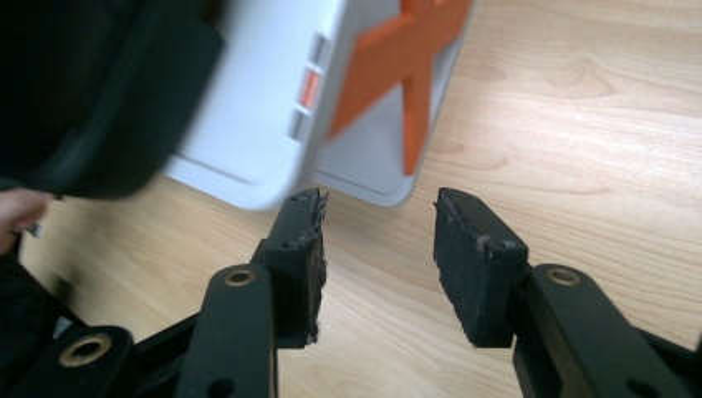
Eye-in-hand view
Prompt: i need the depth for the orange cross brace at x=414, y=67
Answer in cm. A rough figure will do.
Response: 20cm

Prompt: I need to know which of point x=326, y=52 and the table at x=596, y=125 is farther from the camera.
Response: the table at x=596, y=125

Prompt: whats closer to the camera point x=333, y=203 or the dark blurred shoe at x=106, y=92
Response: the dark blurred shoe at x=106, y=92

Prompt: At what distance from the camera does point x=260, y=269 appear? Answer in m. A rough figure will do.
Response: 0.07m

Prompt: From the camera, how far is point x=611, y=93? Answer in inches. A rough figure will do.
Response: 9in

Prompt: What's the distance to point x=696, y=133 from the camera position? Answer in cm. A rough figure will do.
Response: 21cm

